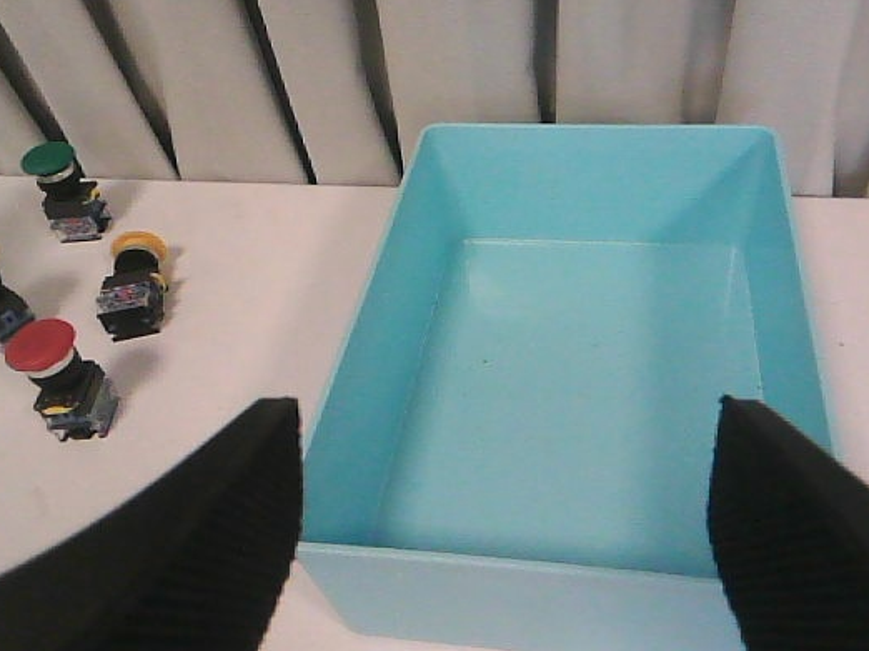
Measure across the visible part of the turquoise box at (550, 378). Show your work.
Physical span ≈ 23.2 cm
Opposite edges: (341, 356), (825, 409)
Apparent span = √((825 - 341)² + (409 - 356)²) = 487 px
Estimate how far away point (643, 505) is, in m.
0.448
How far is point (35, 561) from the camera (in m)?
0.072
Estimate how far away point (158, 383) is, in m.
0.541
